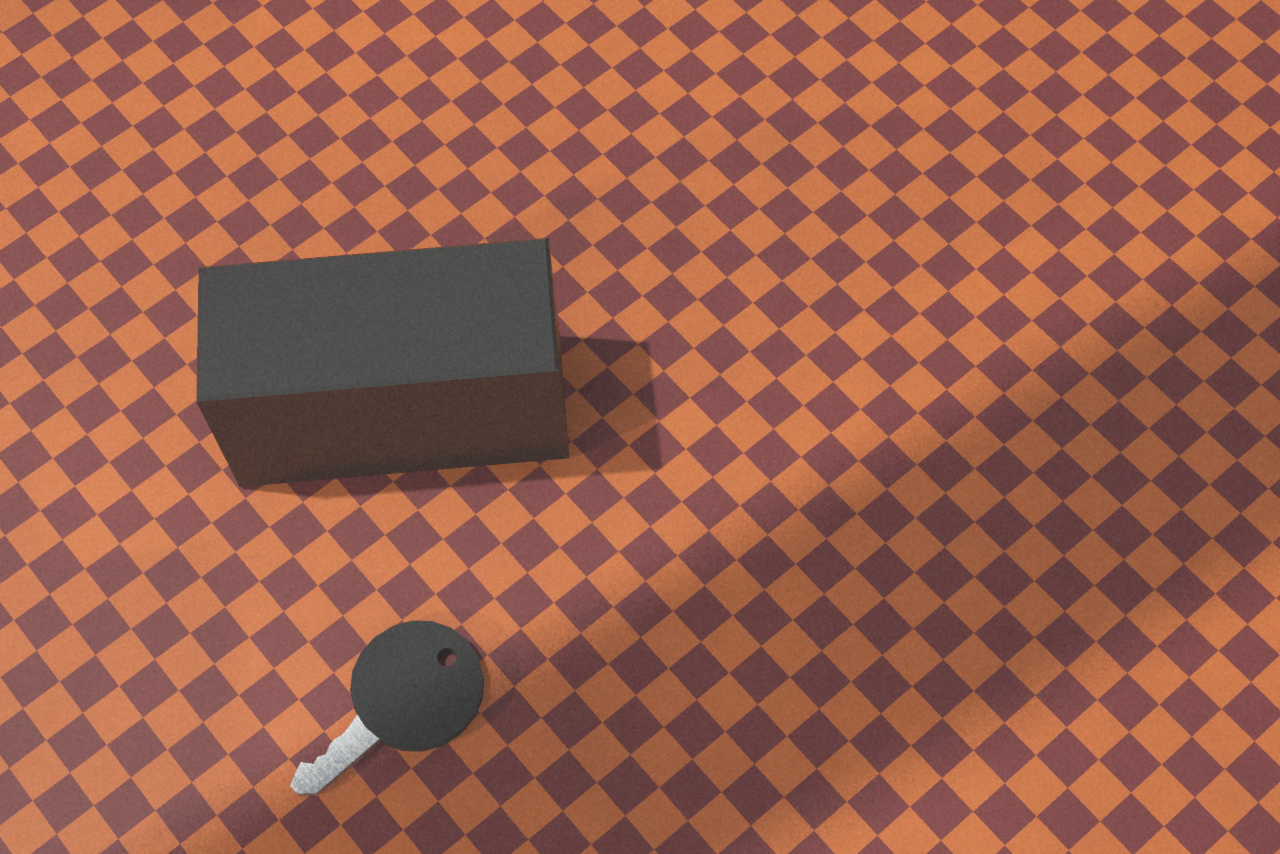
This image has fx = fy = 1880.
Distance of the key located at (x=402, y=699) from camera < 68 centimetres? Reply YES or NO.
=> YES
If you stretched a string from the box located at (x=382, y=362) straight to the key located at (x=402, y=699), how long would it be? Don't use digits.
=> seven centimetres
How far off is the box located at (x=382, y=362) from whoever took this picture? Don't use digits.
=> thirty-seven centimetres
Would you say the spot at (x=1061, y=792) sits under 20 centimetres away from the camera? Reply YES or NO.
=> NO
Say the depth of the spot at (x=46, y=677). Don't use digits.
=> thirty-nine centimetres
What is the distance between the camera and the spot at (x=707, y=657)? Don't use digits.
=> thirty-nine centimetres
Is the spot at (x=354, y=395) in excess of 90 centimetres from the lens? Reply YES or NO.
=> NO
